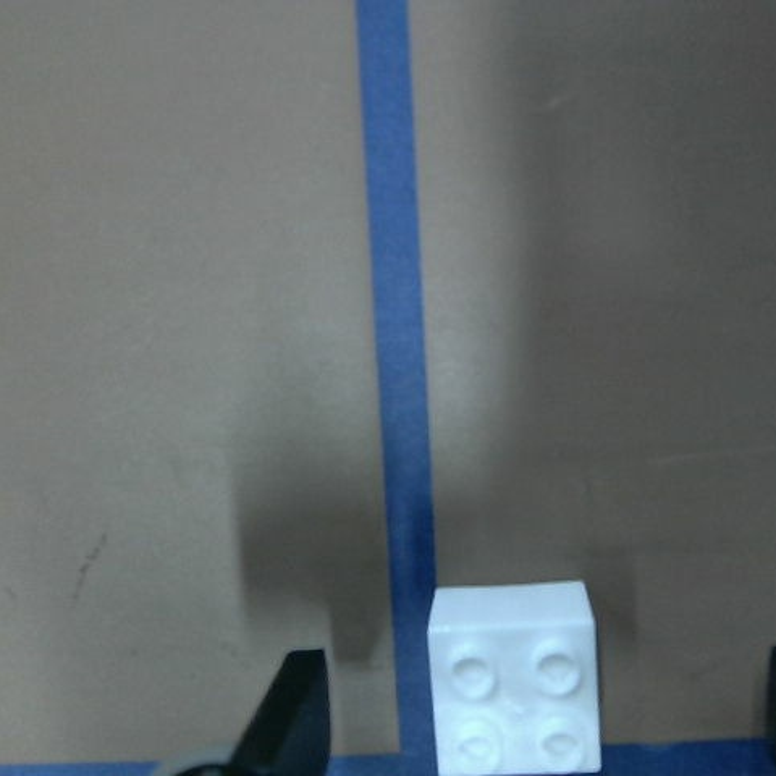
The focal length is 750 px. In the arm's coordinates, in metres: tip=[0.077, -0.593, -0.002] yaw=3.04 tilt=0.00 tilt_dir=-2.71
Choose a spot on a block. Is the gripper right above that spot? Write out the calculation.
Block: pixel (513, 653)
Going straight down, the gripper lands at: (552, 660)
Gap right in the image ≈ -0.008 m
Gap up in the image ≈ 0.007 m
Image right, in the arm's axes = (cos(yaw), sin(yaw)) = (cos(3.04), sin(3.04)) = (-0.995, 0.101)
Image up, in the arm's axes = (-sin(yaw), cos(yaw)) = (-0.101, -0.995)
Move = gap right · image right + gap up · image up = -0.008 · (-0.995, 0.101) + 0.007 · (-0.101, -0.995) = (0.007, -0.008) m
Goal = tip + move = (0.077, -0.593) + (0.007, -0.008) = (0.084, -0.601) m
Length of the move = √(0.007² + (-0.008)²) = 0.011 m
Lined up (within 0.02 m)? 0.011 < 0.02, so yes
